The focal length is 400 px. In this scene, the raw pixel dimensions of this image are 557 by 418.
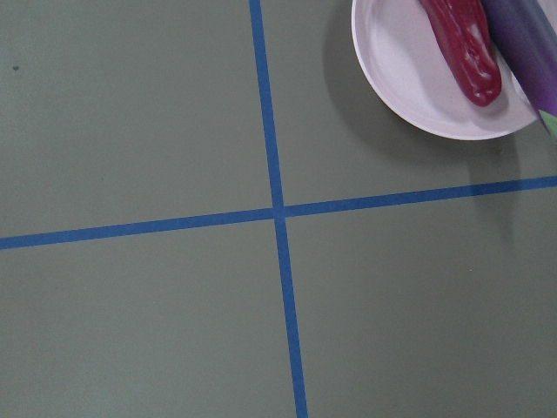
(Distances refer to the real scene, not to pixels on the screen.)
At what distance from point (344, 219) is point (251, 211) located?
0.274 feet

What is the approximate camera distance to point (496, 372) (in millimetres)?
367

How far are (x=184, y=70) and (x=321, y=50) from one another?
4.90 inches

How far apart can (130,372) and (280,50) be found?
1.041 feet

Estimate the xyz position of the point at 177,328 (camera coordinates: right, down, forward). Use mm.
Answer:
(-90, 105, 361)

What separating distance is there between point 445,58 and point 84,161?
0.329 metres

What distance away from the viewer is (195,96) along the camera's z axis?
0.361 metres

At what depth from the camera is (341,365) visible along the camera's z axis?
36.4 centimetres

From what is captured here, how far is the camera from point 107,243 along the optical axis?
1.179ft

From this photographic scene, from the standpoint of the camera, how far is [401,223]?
365 mm

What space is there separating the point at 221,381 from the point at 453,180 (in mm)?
277

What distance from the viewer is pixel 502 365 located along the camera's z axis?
367 millimetres

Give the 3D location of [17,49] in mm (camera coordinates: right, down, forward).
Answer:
(-232, -144, 358)

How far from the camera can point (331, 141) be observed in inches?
14.32

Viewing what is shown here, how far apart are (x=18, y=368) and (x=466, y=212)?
426 millimetres

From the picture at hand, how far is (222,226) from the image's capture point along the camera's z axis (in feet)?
1.187

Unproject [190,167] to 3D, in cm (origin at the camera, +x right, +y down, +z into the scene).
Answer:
(-7.9, -3.9, 36.1)

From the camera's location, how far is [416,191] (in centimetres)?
36.5
